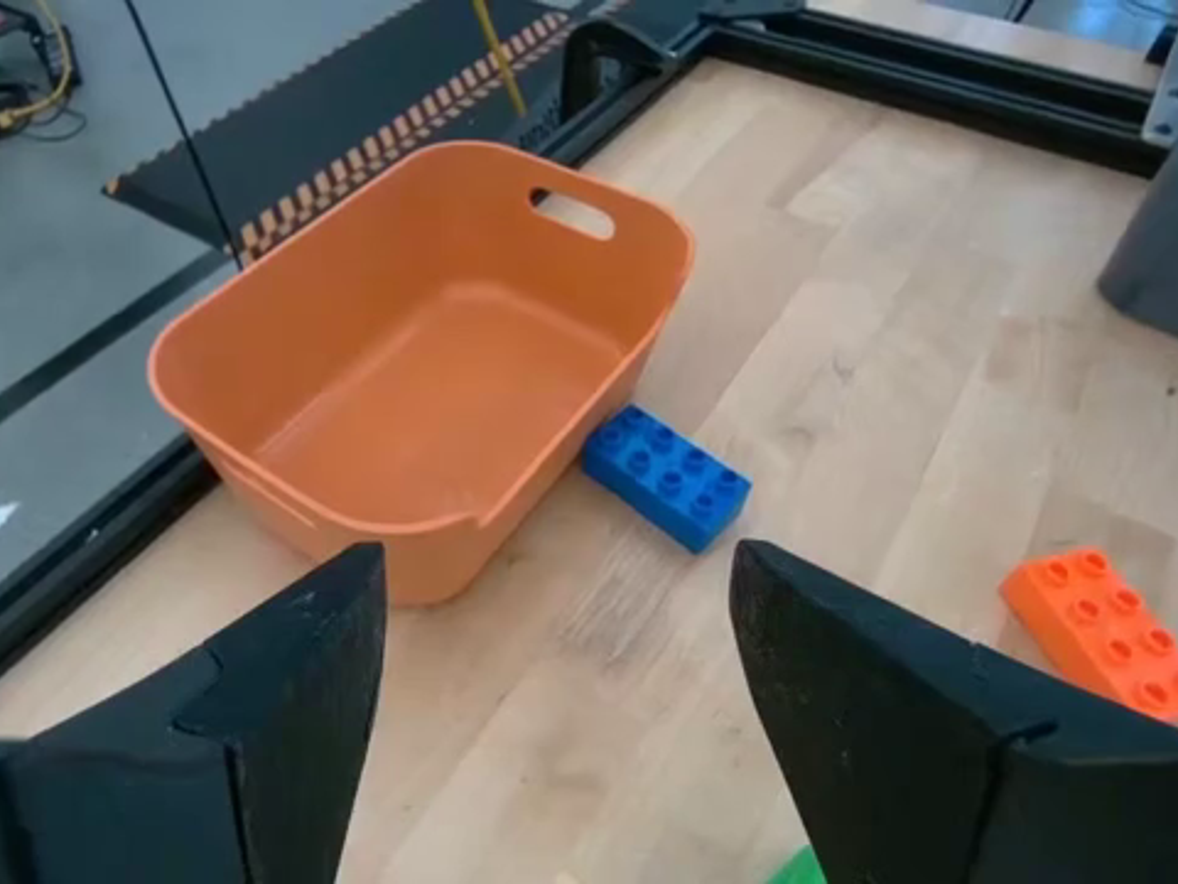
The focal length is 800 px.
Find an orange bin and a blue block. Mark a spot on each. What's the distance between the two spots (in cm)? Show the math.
Orange bin: pixel (388, 379), depth ~ 38.8 cm
Blue block: pixel (666, 477), depth ~ 32.6 cm
Offset in the image plane ~ 12.9 cm
Depth offset = 38.8 - 32.6 = 6.2 cm
Total distance = sqrt(offset in the image plane**2 + depth offset**2) = sqrt(12.9**2 + 6.2**2) = 14.3 cm
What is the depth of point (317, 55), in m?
2.484
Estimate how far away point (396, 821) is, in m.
0.264
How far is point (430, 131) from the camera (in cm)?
217.4
